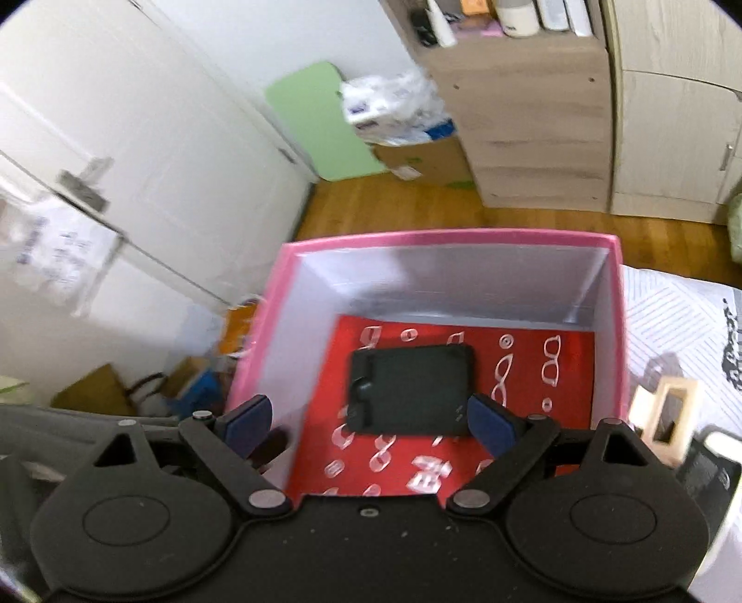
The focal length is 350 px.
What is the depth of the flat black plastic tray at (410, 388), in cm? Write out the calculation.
True size ≈ 6.2 cm
Edge pixels: (409, 436), (412, 347)
Size in the image = √((412 - 409)² + (436 - 347)²) = 89 px
Distance from the camera = focal length · true size / size in the image = 350 · 6.2 / 89 = 24.4 cm
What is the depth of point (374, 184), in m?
1.453
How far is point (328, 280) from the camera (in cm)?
26.5
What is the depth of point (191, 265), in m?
1.139
